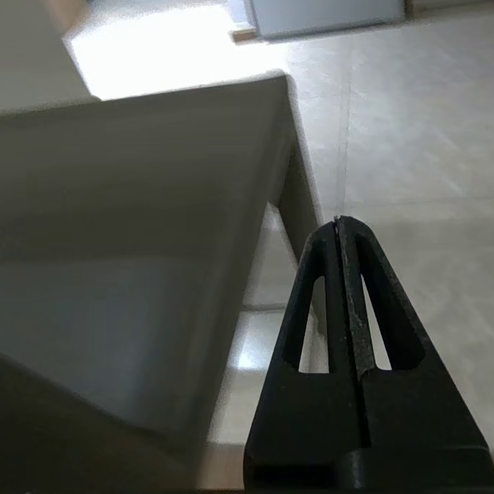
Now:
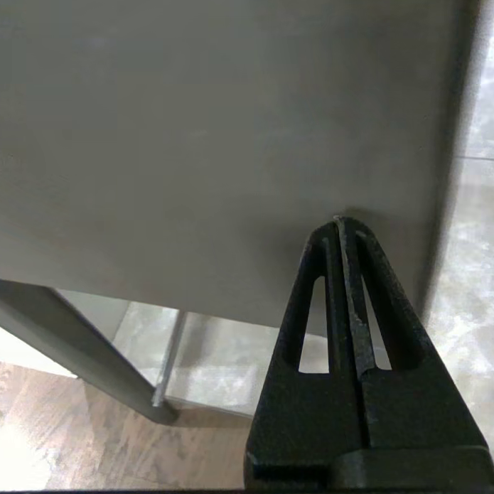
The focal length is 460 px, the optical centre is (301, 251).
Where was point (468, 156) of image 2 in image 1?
[384, 204]
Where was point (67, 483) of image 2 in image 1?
out of view
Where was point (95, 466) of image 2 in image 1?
out of view
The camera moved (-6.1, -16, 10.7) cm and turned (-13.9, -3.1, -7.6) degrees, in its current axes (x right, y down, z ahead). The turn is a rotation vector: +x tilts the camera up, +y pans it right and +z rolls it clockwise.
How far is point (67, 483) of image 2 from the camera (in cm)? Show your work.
Match in image 1: out of view, so can't triangulate
Depth by eye ≈ 72.2 cm
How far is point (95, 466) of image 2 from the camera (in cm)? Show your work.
Match in image 1: out of view, so can't triangulate
Depth by eye ≈ 73.5 cm
